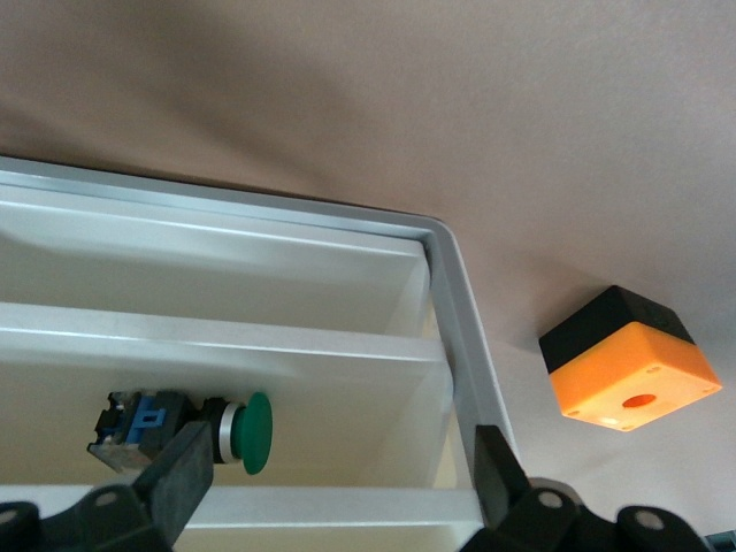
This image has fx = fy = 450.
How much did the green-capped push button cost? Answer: I can't tell its price from the photo.
Need to know the nearer one: the point at pixel x=230, y=299 or the spot at pixel x=221, y=459. Answer: The spot at pixel x=221, y=459.
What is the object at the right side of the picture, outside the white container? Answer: It is an orange and black box with a round hole in its orange face.
the spot at pixel x=519, y=393 vs the spot at pixel x=392, y=293, which is further away Answer: The spot at pixel x=519, y=393.
Camera distance of the spot at pixel x=541, y=176? Give it in cm. Answer: 23.8 cm.
From this vantage point, how far off is the green-capped button at pixel x=254, y=434? Give it in cm. Answer: 21.0 cm.
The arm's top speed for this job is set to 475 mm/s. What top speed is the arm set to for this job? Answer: The arm's top speed is set to 475 mm/s.
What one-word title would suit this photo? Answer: Sorting
